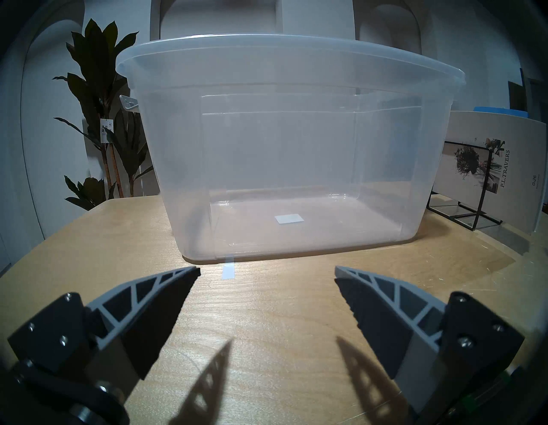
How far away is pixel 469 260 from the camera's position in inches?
8.95

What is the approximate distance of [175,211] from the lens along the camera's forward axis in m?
0.225

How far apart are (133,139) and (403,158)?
1268 mm

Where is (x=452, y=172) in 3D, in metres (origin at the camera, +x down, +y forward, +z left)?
(-0.080, 0.373, -0.376)

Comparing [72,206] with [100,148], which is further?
[72,206]

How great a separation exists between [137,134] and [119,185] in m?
0.299

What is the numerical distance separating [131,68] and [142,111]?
0.130ft

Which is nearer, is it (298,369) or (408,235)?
(298,369)

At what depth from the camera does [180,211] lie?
225 millimetres

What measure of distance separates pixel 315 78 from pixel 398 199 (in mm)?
177

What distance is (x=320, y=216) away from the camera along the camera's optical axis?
247 millimetres

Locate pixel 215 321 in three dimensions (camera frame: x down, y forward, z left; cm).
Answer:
(9.5, 17.2, 4.6)

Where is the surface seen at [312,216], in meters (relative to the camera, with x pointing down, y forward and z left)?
(0.007, 0.246, -0.051)

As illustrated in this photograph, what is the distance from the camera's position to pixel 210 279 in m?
0.225

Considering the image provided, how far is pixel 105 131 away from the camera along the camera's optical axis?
3.036 ft

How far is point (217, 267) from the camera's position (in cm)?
24.5

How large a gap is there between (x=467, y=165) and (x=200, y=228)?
0.470 m

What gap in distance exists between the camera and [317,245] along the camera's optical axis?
0.866 feet

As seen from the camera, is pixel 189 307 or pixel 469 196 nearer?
pixel 189 307

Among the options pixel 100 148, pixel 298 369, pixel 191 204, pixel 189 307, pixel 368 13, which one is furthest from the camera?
pixel 368 13

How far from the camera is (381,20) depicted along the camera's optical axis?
1.316 meters

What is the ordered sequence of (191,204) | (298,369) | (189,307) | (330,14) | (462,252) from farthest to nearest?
1. (330,14)
2. (462,252)
3. (191,204)
4. (189,307)
5. (298,369)

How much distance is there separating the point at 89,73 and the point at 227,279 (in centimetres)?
118.0
